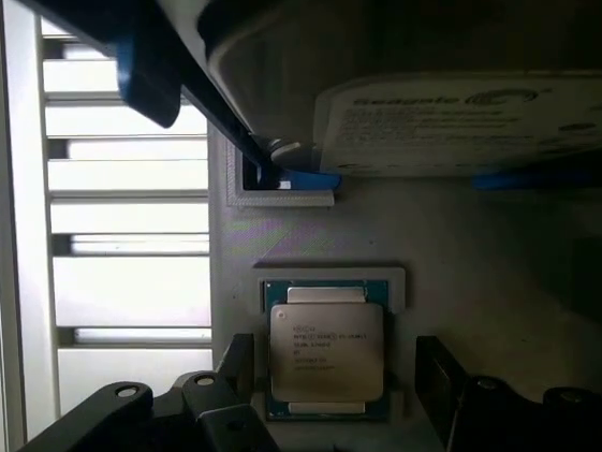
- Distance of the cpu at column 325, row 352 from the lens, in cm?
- 15.7 centimeters
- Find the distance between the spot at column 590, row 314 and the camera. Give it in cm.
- 15.9 centimeters
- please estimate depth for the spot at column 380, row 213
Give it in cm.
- 16.6 centimeters
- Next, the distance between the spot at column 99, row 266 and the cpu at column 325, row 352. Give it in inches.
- 4.0 inches
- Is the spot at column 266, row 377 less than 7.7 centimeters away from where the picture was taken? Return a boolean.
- False
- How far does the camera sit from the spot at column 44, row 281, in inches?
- 7.0 inches
